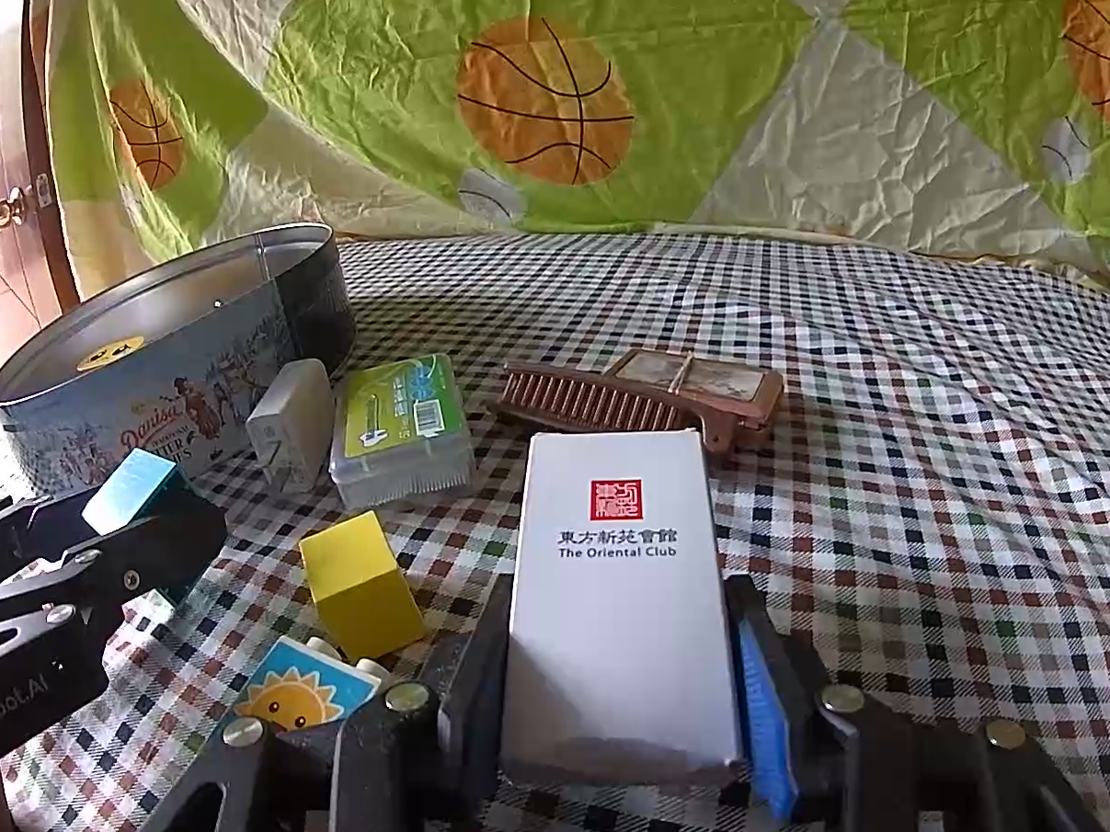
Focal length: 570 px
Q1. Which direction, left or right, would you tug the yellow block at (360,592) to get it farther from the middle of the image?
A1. left

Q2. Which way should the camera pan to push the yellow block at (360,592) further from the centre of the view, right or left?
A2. right

